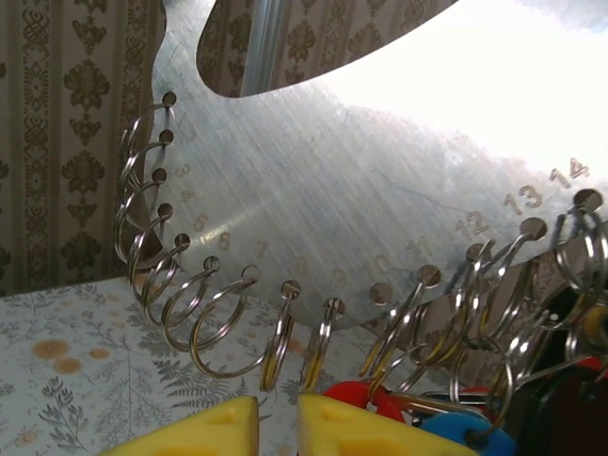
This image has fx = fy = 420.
**Question:** To line up with the blue key at (495, 448), should the gripper sidestep left or right?
(A) left (B) right
**Answer:** B

**Question:** Would a 37 mm forward shift leave the gripper's fingertips beyond the metal plate at (350, 178)?
(A) Yes (B) No
**Answer:** A

**Question:** Can you tell me if the blue key at (495, 448) is right or left of the metal plate at (350, 178) in this shot?
(A) left (B) right
**Answer:** B

